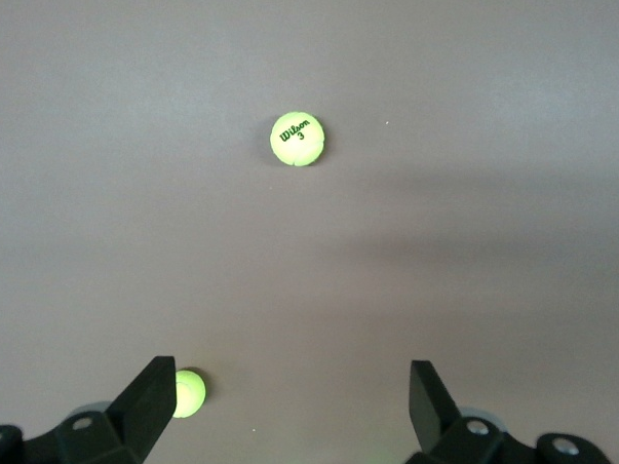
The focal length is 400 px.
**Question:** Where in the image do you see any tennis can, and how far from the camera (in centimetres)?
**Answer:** I'd need a view that shows the tennis can, and this one doesn't.

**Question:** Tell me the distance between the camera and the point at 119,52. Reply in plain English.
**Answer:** 53.0 cm, roughly.

